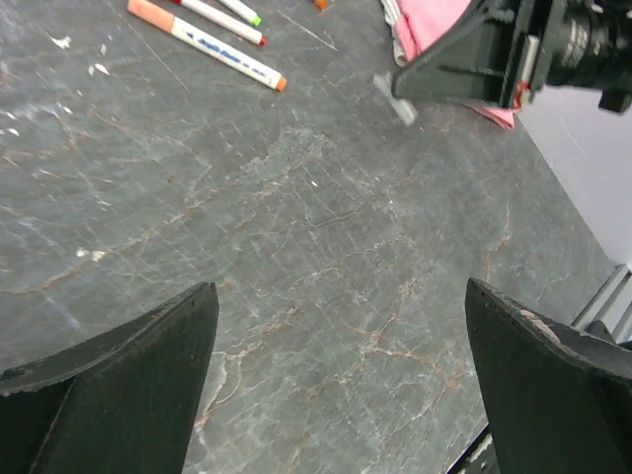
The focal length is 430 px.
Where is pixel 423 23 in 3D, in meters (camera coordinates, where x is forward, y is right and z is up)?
(0.517, 0.133, 0.264)

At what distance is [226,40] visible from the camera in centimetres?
35.3

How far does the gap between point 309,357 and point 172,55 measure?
233mm

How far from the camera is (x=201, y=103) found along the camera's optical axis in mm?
309

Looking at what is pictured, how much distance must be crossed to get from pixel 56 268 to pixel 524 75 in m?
0.307

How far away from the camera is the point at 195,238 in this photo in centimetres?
25.8

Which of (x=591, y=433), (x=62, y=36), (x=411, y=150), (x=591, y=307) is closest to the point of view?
(x=591, y=433)

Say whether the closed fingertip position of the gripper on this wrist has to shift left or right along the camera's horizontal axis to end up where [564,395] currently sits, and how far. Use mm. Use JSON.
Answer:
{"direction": "right", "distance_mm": 38}

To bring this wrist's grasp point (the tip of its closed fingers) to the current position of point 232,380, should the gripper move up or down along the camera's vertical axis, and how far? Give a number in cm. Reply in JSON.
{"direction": "down", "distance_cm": 5.8}

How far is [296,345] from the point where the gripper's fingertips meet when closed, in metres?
0.124

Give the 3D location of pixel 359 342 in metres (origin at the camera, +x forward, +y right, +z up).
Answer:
(0.288, 0.030, -0.071)

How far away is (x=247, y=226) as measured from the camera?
28.2 centimetres

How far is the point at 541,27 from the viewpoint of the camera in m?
0.286

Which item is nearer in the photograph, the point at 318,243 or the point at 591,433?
the point at 591,433

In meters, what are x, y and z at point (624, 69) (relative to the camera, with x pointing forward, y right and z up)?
(0.302, 0.232, 0.126)

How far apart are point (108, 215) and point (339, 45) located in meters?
0.313

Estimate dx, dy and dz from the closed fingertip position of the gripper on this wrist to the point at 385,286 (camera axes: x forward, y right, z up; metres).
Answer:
(0.175, 0.045, -0.019)

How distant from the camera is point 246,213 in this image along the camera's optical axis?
0.286m

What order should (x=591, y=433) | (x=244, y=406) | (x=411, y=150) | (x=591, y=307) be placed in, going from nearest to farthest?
(x=591, y=433), (x=244, y=406), (x=411, y=150), (x=591, y=307)

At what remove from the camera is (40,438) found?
0.064 metres

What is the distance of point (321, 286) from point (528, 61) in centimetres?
21.1

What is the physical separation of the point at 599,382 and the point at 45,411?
0.283 ft

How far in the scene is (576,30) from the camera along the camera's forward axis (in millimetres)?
286

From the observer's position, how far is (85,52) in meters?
0.276

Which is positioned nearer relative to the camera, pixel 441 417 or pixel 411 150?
pixel 441 417

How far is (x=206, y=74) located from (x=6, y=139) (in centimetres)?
14.2

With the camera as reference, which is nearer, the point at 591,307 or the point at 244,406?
the point at 244,406
